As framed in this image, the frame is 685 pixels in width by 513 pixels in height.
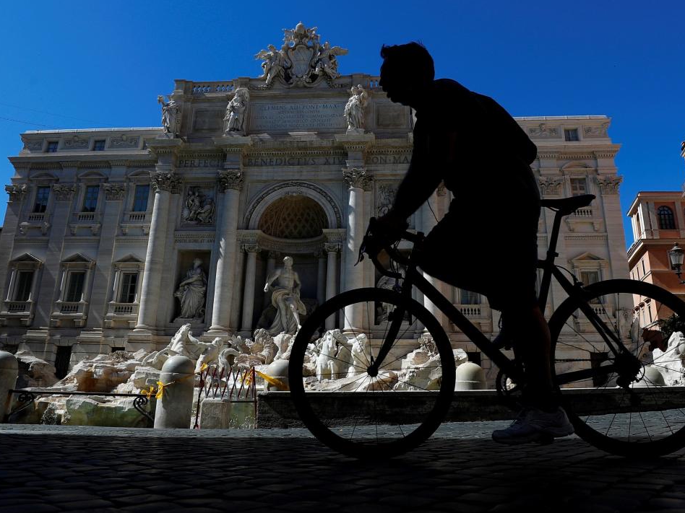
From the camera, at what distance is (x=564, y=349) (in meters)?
3.99

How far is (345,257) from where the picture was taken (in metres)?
22.5

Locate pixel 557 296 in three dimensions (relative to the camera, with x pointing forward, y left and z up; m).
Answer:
(20.87, -9.33, -1.76)

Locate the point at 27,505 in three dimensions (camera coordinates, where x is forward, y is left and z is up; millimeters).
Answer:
(1621, 1065, -842)

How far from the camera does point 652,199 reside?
39.8 m

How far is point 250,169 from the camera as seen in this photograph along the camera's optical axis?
24.5 metres

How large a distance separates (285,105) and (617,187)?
57.6 ft

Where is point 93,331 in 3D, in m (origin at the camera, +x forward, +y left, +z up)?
(23.63, 12.25, -3.70)

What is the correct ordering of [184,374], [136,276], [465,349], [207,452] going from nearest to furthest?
[207,452] → [184,374] → [465,349] → [136,276]

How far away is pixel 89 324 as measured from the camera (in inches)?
939

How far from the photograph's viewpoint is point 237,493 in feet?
5.93

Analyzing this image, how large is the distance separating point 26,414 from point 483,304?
711 inches

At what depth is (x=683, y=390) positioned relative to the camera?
3.53 metres

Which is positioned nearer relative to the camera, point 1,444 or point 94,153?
point 1,444

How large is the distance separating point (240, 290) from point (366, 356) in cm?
2042

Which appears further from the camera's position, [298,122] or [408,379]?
[298,122]

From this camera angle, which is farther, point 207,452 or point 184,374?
point 184,374

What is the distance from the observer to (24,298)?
993 inches

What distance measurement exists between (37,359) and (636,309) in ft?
77.6

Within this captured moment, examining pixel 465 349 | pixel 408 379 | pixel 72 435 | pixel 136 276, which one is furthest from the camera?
pixel 136 276

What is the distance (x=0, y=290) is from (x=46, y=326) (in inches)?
145

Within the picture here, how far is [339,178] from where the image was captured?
23.9m

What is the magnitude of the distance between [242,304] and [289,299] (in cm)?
283
